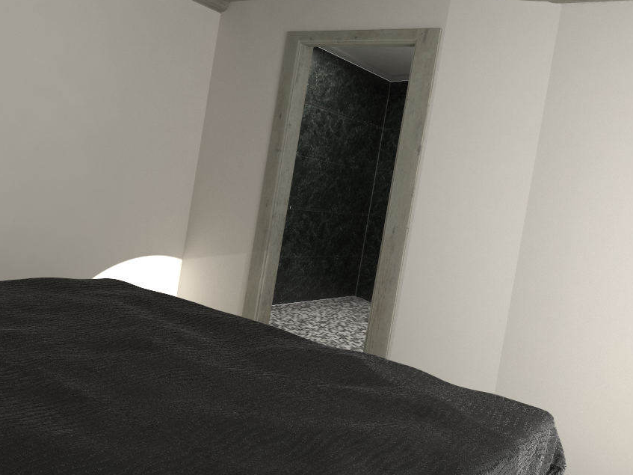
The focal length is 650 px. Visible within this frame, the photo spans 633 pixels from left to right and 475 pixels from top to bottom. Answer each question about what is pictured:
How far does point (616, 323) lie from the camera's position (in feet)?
11.1

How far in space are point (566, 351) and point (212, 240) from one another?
10.5ft

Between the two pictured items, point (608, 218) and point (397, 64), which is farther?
point (397, 64)

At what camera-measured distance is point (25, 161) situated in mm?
4714

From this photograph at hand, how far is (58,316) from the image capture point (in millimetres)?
2477

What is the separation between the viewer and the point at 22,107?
4627mm

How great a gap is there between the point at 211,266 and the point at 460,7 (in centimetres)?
297

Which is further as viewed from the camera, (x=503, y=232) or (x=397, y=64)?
(x=397, y=64)

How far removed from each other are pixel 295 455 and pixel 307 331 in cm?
465

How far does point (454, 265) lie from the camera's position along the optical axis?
4.06 metres

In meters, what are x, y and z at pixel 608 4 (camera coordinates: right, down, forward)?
(1.65, -1.32, 3.48)

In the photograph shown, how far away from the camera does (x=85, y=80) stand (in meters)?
4.94

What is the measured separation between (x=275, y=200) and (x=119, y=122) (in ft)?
4.29

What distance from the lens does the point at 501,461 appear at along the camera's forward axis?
1666 millimetres

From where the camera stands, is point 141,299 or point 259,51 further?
point 259,51

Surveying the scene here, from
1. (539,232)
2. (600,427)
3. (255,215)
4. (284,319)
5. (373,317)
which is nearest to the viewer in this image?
(600,427)

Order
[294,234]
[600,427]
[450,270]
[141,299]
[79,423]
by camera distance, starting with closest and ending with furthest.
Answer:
1. [79,423]
2. [141,299]
3. [600,427]
4. [450,270]
5. [294,234]

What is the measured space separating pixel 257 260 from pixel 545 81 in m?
2.63

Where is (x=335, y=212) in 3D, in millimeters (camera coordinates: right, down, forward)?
(228, -294, 7803)

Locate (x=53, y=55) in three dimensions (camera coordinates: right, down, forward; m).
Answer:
(-1.76, -1.24, 4.72)

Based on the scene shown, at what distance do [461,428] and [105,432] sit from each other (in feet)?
3.04

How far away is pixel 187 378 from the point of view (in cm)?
197

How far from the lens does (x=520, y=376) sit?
3.77 meters
